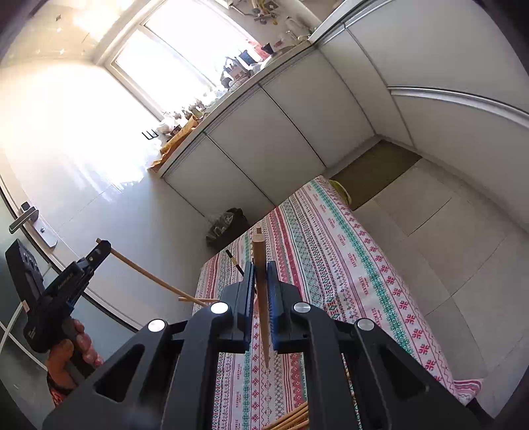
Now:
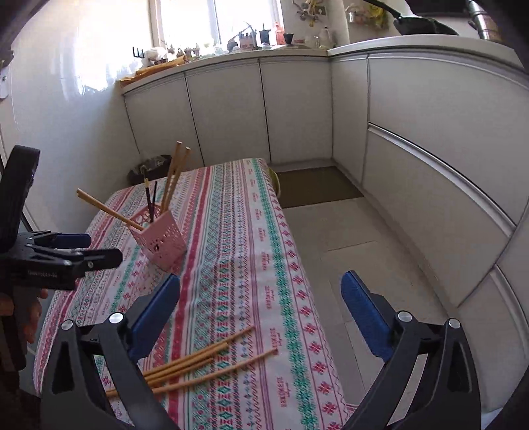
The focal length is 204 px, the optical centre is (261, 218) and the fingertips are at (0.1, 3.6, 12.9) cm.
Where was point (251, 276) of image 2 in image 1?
[357, 304]
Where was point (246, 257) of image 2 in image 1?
[348, 288]
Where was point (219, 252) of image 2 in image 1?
[322, 291]
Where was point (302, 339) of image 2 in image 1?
[412, 346]
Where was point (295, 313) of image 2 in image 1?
[401, 324]
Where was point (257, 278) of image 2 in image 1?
[363, 304]
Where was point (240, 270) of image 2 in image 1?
[346, 302]
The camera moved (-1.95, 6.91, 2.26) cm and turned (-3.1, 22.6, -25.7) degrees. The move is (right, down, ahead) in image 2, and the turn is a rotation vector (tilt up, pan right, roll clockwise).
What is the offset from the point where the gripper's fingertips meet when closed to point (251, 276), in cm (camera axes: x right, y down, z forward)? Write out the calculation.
In image 1: (357, 304)
Lens distortion: too large to triangulate
Depth by eye ≈ 31.5 cm
Right of the camera ≈ -1.6 cm
Down from the camera ≈ 9.1 cm
From the fingertips = (right, down, depth) - fingertips = (-1.6, 9.1, 31.5) - (0.1, 3.6, 12.9) = (-1.7, 5.5, 18.6) cm
Would closing now pinch that exact spot? no
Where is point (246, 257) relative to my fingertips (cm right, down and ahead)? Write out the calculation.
In image 1: (348, 288)
Lens distortion: too large to triangulate
Depth by eye ≈ 34.1 cm
Right of the camera = (x - centre x) · depth / focal length = (246 - 261) · 34.1 / 204 = -2.5 cm
Down from the camera = (y - centre y) · depth / focal length = (257 - 218) · 34.1 / 204 = 6.5 cm
From the fingertips = (right, down, depth) - fingertips = (-2.5, 6.5, 34.1) - (0.1, 3.6, 12.9) = (-2.6, 2.9, 21.2) cm
Would closing now pinch that exact spot? no
